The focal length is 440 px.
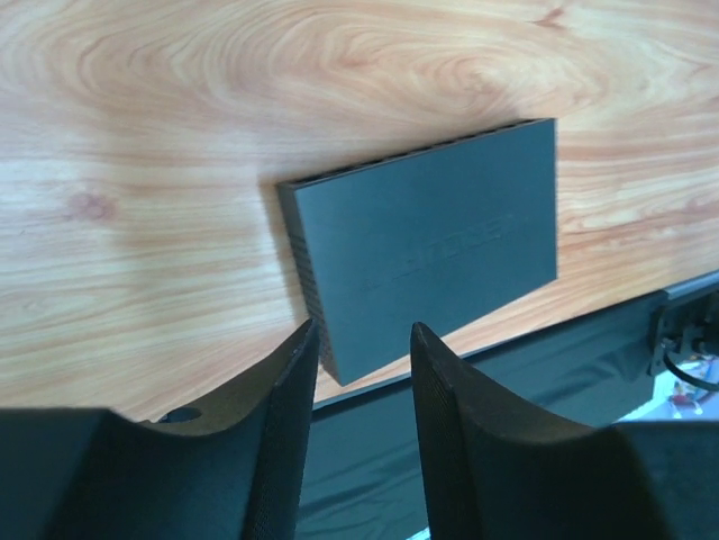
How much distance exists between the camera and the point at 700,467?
0.030m

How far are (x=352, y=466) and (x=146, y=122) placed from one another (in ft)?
0.691

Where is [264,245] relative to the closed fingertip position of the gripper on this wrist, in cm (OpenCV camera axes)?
(-4.6, -3.3, 5.4)

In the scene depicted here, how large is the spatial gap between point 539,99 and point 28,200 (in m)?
0.263

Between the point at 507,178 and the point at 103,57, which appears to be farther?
the point at 507,178

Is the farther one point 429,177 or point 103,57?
point 429,177

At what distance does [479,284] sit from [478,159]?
6.7cm

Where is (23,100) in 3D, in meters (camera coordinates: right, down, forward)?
(-0.117, -0.059, 0.147)

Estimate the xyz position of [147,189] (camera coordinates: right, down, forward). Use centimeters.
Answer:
(-8.7, -3.3, 17.3)

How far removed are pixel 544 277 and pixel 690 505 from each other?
256mm

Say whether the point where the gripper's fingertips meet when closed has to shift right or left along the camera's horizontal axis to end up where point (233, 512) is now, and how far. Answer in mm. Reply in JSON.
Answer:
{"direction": "left", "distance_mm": 17}

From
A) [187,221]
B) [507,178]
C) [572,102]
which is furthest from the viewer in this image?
[572,102]

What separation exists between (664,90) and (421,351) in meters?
0.328

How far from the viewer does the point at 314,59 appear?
0.629ft

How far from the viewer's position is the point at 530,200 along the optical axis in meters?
0.246

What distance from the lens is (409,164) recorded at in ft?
0.662

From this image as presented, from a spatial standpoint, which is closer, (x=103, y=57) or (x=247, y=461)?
(x=247, y=461)

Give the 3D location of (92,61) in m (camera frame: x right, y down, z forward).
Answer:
(-0.098, -0.075, 0.154)

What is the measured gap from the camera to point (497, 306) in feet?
0.836

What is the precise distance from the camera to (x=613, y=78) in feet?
0.960

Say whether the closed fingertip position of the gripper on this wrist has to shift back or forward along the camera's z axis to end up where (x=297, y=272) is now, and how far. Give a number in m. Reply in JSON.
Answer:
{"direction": "forward", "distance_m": 0.065}

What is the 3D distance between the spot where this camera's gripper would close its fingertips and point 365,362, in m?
0.072

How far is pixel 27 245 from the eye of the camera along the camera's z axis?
158mm

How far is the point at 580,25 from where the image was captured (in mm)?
265

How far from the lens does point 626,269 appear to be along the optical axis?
362mm

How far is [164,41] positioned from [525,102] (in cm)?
19.6

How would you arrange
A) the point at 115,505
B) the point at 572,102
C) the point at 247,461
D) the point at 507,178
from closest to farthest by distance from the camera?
the point at 115,505, the point at 247,461, the point at 507,178, the point at 572,102
